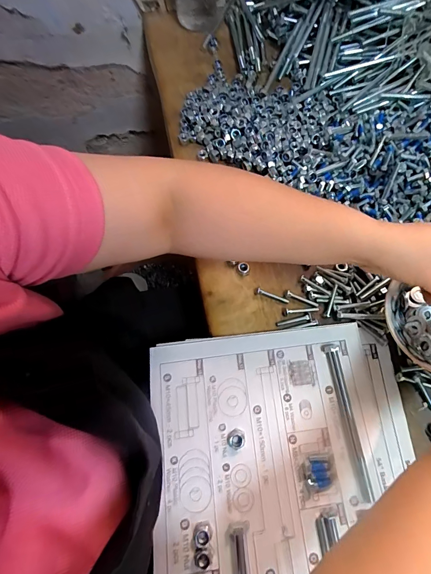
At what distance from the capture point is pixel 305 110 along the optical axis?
1.601 ft

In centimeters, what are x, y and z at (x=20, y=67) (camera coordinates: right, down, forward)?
(-39.2, -44.8, 66.2)

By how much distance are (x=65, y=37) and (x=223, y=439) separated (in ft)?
2.46

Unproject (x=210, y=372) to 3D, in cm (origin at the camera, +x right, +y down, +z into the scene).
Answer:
(-0.3, 9.4, 36.0)

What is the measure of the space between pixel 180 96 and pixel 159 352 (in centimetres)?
41.9

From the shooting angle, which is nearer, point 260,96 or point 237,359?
point 237,359

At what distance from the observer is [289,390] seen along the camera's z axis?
0.35 metres

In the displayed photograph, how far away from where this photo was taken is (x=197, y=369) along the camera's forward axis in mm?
361

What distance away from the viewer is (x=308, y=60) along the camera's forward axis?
1.666ft

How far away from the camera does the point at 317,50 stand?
0.51 meters

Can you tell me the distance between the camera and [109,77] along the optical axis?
0.70 meters

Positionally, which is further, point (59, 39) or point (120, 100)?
point (120, 100)

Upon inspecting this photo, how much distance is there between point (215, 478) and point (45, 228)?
28.1 cm

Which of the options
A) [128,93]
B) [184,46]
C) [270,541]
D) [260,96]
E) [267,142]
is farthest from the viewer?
[128,93]

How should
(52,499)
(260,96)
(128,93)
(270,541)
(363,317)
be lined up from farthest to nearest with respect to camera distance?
(128,93)
(260,96)
(363,317)
(270,541)
(52,499)

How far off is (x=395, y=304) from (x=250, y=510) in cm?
25.6

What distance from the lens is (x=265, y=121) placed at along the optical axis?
0.47 m

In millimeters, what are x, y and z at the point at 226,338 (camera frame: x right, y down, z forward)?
(15, 58, 365)

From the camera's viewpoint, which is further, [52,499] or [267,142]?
[267,142]

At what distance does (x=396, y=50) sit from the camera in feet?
1.53

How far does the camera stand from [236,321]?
15.22 inches

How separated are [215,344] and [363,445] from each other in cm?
18.9

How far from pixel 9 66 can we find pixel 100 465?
2.566 ft
